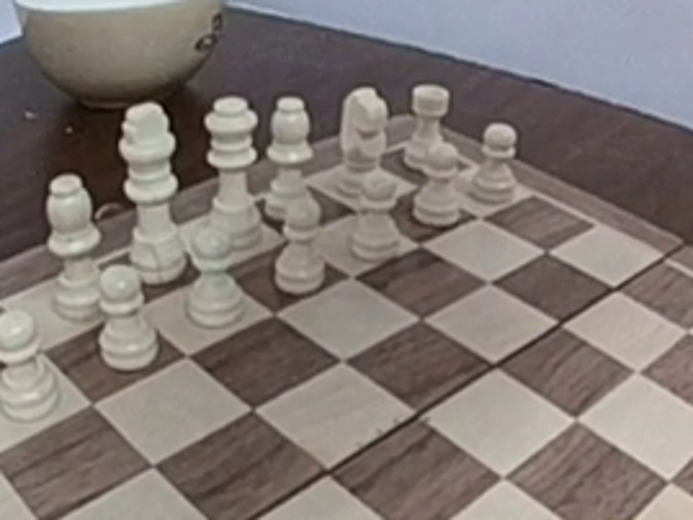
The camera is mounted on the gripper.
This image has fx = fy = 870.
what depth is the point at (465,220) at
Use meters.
approx. 0.304 meters

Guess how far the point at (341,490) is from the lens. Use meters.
approx. 0.194 meters

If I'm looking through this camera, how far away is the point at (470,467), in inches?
approx. 7.9 inches

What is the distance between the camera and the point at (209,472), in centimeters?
approx. 19.7 centimeters

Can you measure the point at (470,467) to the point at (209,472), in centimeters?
approx. 6.2 centimeters

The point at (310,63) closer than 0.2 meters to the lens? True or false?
false

